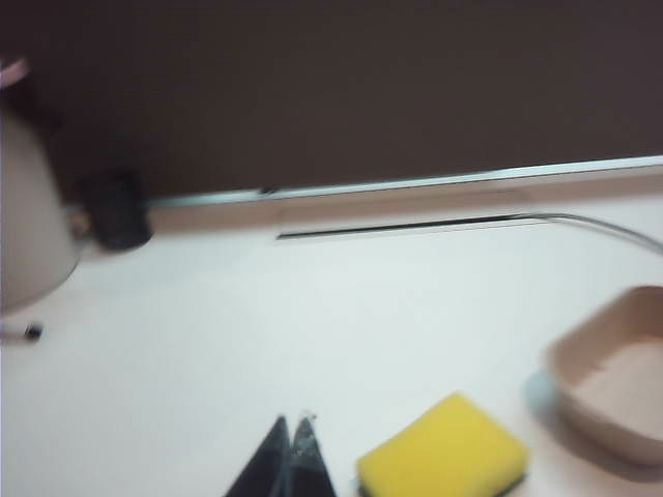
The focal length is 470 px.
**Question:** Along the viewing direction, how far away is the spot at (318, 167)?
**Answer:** Roughly 0.733 meters from the viewpoint.

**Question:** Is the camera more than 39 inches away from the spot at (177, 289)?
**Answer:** No

